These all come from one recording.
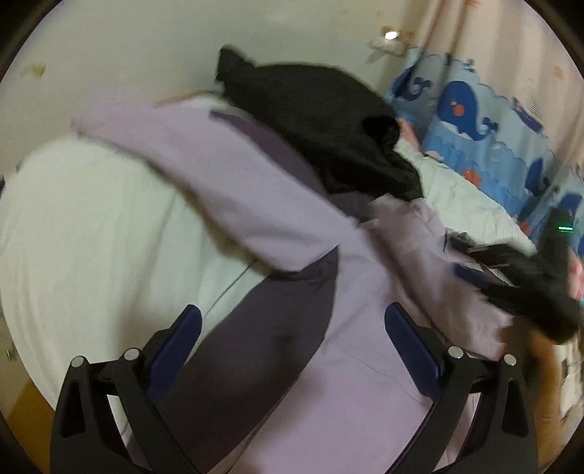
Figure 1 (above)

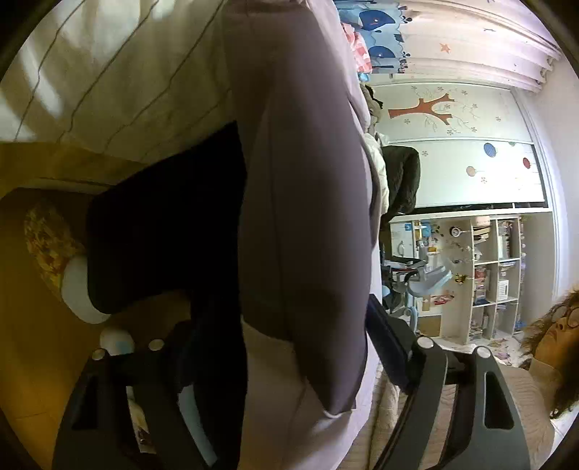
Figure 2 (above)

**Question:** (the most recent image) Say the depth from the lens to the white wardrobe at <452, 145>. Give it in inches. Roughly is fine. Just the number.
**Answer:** 50

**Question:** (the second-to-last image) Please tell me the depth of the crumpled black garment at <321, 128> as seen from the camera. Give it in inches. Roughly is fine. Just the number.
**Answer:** 14

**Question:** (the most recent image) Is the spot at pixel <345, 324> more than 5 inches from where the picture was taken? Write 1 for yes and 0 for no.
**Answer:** 0

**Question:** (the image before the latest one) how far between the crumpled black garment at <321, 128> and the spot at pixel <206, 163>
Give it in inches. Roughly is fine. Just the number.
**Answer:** 9

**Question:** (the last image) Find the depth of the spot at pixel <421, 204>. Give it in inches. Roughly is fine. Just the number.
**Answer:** 56

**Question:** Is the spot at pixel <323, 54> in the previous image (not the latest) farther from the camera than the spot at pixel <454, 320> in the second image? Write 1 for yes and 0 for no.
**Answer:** 0

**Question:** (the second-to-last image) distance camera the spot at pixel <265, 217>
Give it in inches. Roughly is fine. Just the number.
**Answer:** 8

